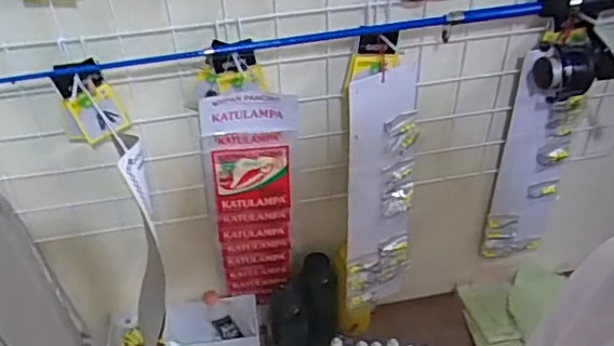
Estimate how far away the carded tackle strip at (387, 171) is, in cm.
82.5
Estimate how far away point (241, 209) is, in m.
0.81
